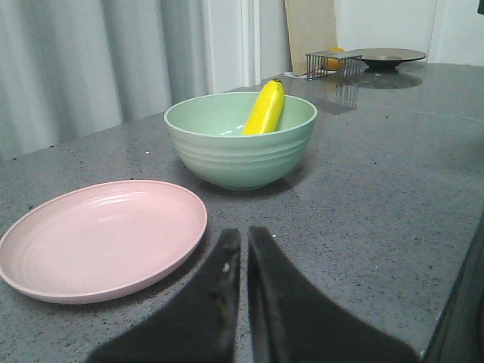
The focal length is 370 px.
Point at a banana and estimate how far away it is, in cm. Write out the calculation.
Pixel: (262, 120)
Edge pixels: (255, 104), (279, 114)
Span in pixels = √((279 - 255)² + (114 - 104)²) = 26 px
True span ≈ 3.8 cm
Depth = focal length × true span / span in pixels = 370 × 3.8 / 26 = 54.1 cm
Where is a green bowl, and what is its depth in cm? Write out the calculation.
Pixel: (234, 160)
Edge pixels: (172, 141), (308, 141)
Span in pixels = 308 - 172 = 136 px
True span ≈ 16.2 cm
Depth = focal length × true span / span in pixels = 370 × 16.2 / 136 = 44.1 cm
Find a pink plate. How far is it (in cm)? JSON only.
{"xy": [103, 241], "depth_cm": 39.1}
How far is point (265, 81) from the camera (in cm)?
110.6
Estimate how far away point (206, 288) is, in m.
0.076
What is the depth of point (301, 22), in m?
1.116
